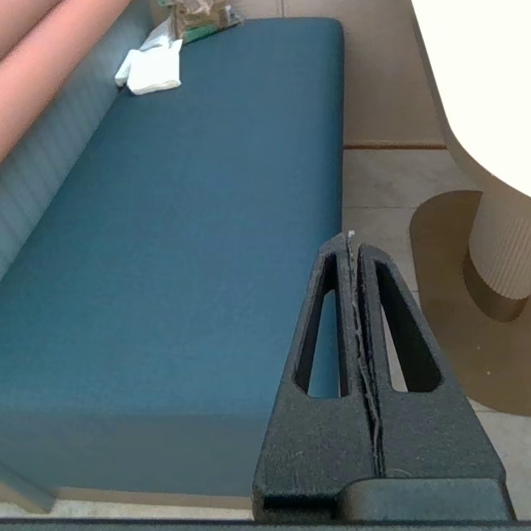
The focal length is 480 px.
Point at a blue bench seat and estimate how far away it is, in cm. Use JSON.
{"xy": [164, 243], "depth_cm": 70.3}
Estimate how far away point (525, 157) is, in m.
0.38
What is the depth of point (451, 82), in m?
0.47
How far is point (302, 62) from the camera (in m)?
1.09
